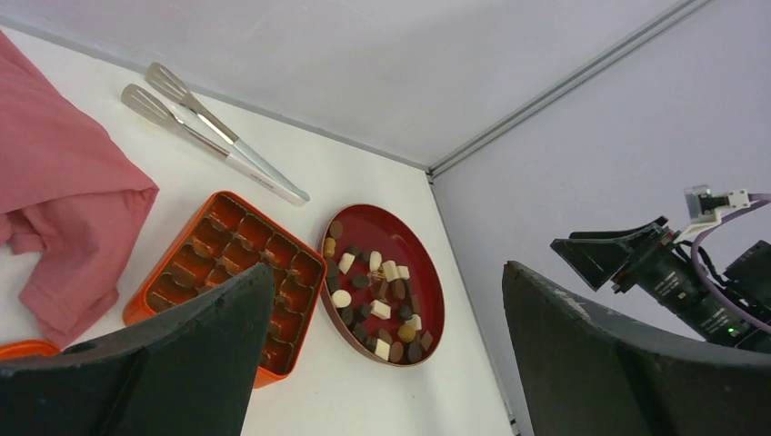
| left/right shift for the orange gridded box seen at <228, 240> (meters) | left: 0.20 |
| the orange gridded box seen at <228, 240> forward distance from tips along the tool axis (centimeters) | 21 |
